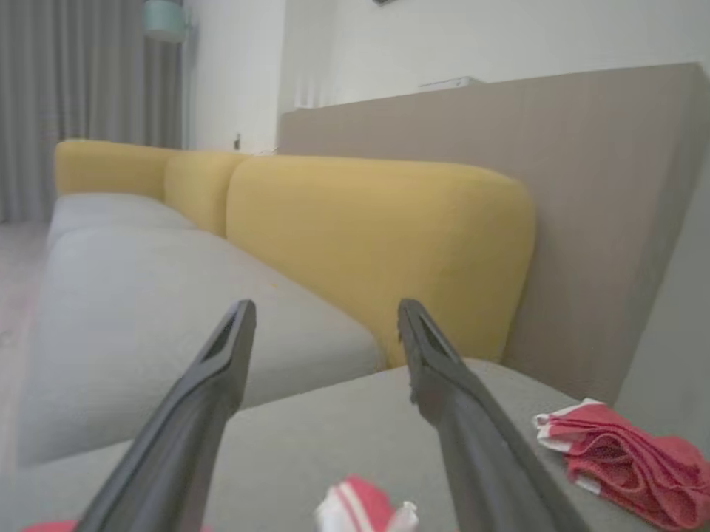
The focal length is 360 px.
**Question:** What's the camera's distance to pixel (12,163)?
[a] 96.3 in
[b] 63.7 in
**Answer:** a

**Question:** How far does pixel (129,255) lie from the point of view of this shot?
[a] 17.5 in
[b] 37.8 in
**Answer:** b

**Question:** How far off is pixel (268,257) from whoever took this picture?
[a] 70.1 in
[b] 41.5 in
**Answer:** b

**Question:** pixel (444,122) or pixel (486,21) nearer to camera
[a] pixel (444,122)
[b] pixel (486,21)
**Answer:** a

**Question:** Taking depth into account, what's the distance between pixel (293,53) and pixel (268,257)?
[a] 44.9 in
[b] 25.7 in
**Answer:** a

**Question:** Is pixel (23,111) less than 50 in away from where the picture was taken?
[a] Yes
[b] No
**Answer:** b

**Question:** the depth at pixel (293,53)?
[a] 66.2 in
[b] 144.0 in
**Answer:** a

